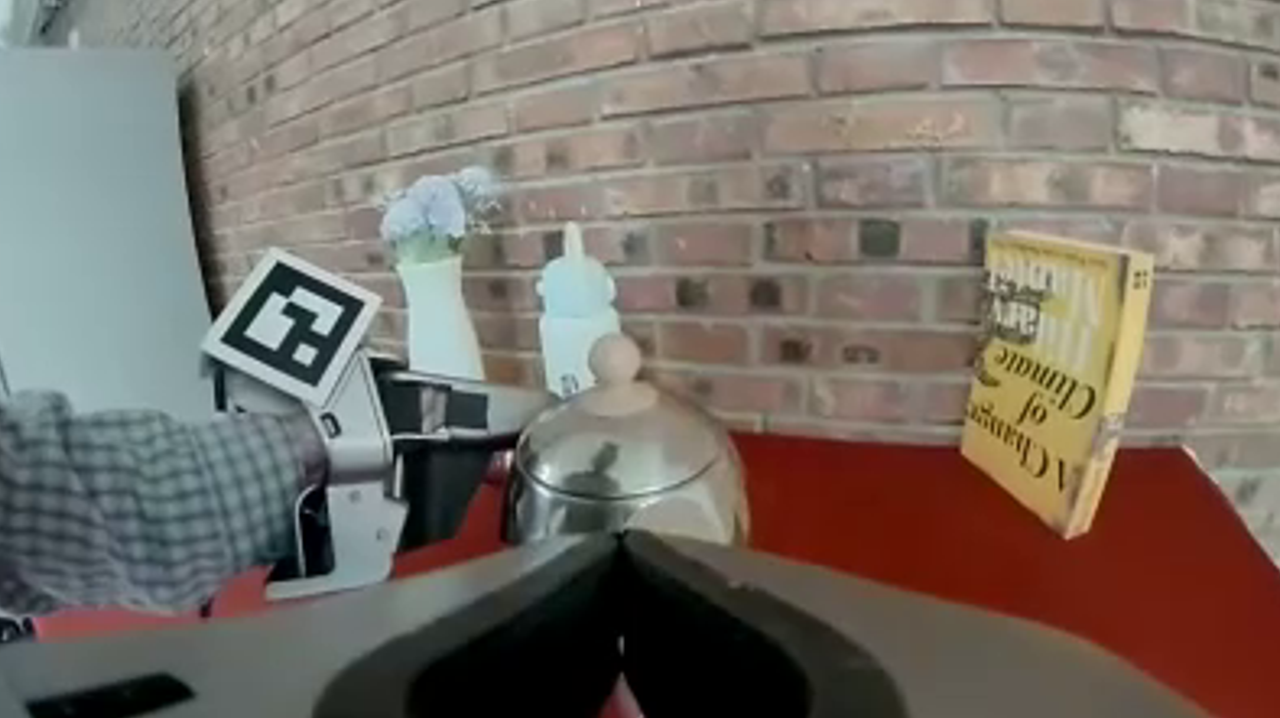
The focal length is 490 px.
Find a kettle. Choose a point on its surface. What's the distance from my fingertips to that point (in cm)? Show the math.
Where the fingertips would meet: at (592, 532), depth ~ 10.7 cm
Kettle: at (618, 459), depth ~ 19.6 cm
Ahead = object depth - fingertip depth = 19.6 - 10.7 = 8.9 cm
Right of the fingertips ~ 0.5 cm
Down from the fingertips ~ 1.2 cm
Total distance = sqrt(ahead**2 + right**2 + down**2) = sqrt(8.9**2 + 0.5**2 + 1.2**2) = 9.0 cm
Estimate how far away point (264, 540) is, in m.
0.177
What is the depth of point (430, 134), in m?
0.647
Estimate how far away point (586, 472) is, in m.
0.195
